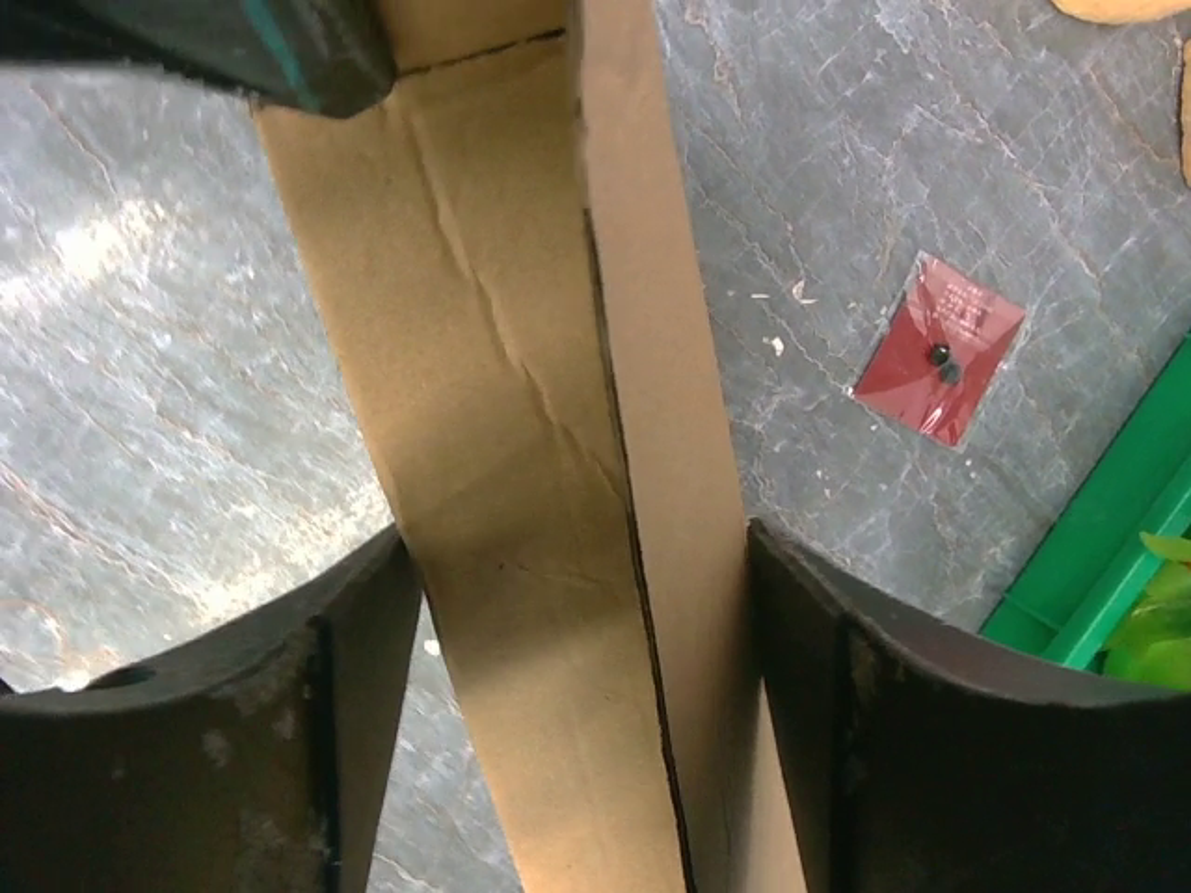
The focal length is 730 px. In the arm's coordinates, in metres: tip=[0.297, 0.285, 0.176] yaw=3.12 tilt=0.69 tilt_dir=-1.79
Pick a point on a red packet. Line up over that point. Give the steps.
Red packet: pixel (927, 376)
Spot straight below the gripper: (581, 536)
Error right in the picture ≈ 0.182 m
Error up in the picture ≈ 0.012 m
Picture right, in the arm's axes = (cos(yaw), sin(yaw)) = (cos(3.12), sin(3.12)) = (-1.000, 0.022)
Picture up, in the arm's axes = (-sin(yaw), cos(yaw)) = (-0.022, -1.000)
Move = error right * picture right + error up * picture up = 0.182 * (-1.000, 0.022) + 0.012 * (-0.022, -1.000) = (-0.182, -0.008) m
New position = tip + move = (0.297, 0.285) + (-0.182, -0.008) = (0.115, 0.277) m
Distance to move = sqrt((-0.182)^2 + (-0.008)^2) = 0.182 m
Already lined up (within 0.02 m)? 0.182 >= 0.02, so no
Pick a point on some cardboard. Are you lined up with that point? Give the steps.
Cardboard: pixel (490, 224)
Spot straight below the gripper: (581, 536)
Error right in the picture ≈ -0.018 m
Error up in the picture ≈ 0.060 m
Picture right, in the arm's axes = (cos(yaw), sin(yaw)) = (cos(3.12), sin(3.12)) = (-1.000, 0.022)
Picture up, in the arm's axes = (-sin(yaw), cos(yaw)) = (-0.022, -1.000)
Move = error right * picture right + error up * picture up = -0.018 * (-1.000, 0.022) + 0.060 * (-0.022, -1.000) = (0.017, -0.060) m
New position = tip + move = (0.297, 0.285) + (0.017, -0.060) = (0.314, 0.225) m
Distance to move = sqrt(0.017^2 + (-0.060)^2) = 0.062 m
Lined up (within 0.02 m)? 0.062 >= 0.02, so no
